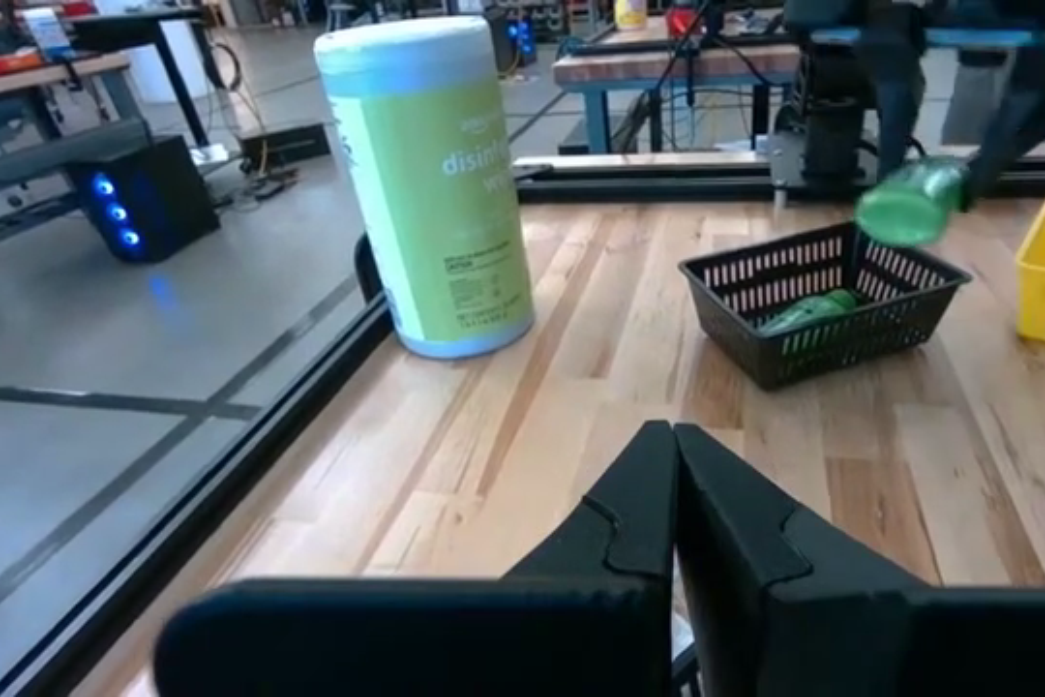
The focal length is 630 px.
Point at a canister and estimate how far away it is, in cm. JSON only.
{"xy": [428, 184], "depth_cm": 38.8}
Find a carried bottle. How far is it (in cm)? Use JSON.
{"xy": [910, 200], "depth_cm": 27.5}
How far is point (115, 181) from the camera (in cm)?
303.2
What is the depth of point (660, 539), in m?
0.066
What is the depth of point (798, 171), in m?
0.675
